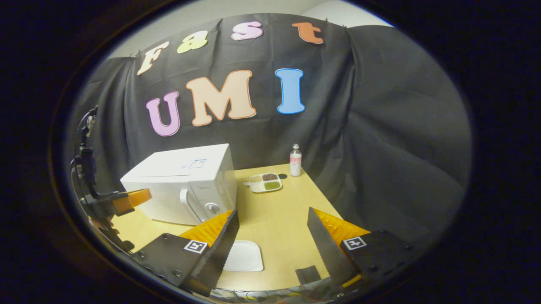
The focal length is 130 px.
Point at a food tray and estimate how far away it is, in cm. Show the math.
Position in the image: (265, 182)
Opposite edges: (249, 185), (281, 180)
Apparent size = sqrt((281 - 249)**2 + (185 - 180)**2) = 32 px
Physical size ~ 16.0 cm
Depth = focal length * physical size / apparent size = 130 * 16.0 / 32 = 65.0 cm
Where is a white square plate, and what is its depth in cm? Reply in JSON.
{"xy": [245, 256], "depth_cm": 28.2}
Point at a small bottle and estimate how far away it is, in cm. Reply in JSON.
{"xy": [295, 160], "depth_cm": 66.9}
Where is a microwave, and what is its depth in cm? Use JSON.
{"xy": [181, 185], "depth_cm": 30.5}
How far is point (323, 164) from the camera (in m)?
0.887
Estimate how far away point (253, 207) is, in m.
0.502
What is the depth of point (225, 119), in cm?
67.4
